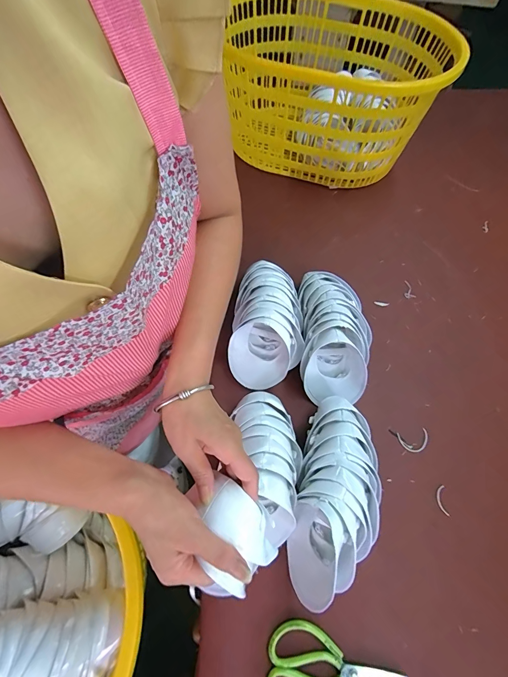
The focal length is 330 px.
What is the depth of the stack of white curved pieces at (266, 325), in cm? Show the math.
Edges: (274, 263), (252, 391)
Physical size ~ 26.1 cm
Apparent size = sqrt((274 - 252)**2 + (391 - 263)**2) = 130 px
Distance from the camera = focal length * physical size / apparent size = 330 * 26.1 / 130 = 66.3 cm
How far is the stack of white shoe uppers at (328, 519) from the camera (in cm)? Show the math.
Edges: (356, 407), (319, 613)
Physical size ~ 33.5 cm
Apparent size = sqrt((356 - 319)**2 + (613 - 407)**2) = 209 px
Distance from the camera = focal length * physical size / apparent size = 330 * 33.5 / 209 = 52.9 cm
